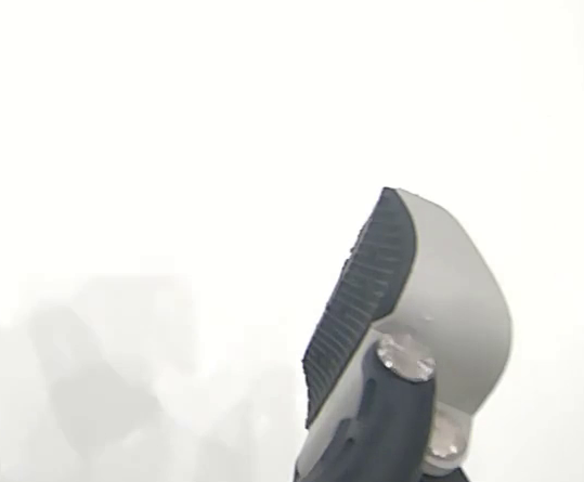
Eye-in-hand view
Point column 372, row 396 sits 3.3 inches from the camera.
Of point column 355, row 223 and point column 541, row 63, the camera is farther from point column 541, row 63.
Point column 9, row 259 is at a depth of 7.3 inches.
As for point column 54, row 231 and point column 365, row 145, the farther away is point column 365, row 145.
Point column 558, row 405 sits 9.2 inches from the camera.
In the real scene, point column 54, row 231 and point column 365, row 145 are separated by 5.5 inches, point to point.
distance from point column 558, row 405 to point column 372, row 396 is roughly 6.9 inches
